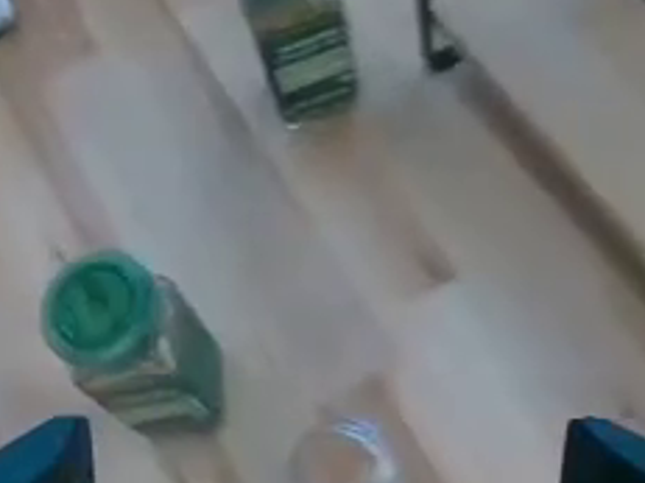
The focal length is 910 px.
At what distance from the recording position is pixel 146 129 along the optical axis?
0.486 meters

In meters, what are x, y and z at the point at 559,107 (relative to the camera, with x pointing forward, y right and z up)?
(0.400, 0.100, 0.056)

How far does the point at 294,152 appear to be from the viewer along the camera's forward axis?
46.5cm

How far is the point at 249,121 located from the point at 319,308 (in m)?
0.114

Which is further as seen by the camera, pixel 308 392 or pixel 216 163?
pixel 216 163

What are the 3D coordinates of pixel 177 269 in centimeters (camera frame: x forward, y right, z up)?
(44.5, -7.2, -1.4)

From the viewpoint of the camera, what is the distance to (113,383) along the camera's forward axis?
0.329 metres

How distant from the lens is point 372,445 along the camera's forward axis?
13.24 inches

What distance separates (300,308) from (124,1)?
228 millimetres

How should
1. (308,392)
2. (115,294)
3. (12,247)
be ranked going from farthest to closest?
(12,247), (308,392), (115,294)

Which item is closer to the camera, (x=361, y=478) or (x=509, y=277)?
(x=361, y=478)

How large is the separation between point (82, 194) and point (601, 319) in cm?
26.5

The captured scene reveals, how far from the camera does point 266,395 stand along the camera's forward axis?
40.8 centimetres

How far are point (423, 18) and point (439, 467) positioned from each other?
209mm

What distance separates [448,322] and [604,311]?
0.218 ft

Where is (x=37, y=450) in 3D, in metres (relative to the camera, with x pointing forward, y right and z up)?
(0.091, -0.030, -0.022)

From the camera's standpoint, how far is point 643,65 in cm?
40.3

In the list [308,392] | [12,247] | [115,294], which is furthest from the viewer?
[12,247]

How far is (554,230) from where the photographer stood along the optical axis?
16.63 inches

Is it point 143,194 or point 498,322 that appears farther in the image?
point 143,194

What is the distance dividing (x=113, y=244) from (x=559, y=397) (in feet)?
0.746

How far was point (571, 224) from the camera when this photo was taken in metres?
0.423

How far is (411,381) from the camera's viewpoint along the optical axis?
0.401 meters
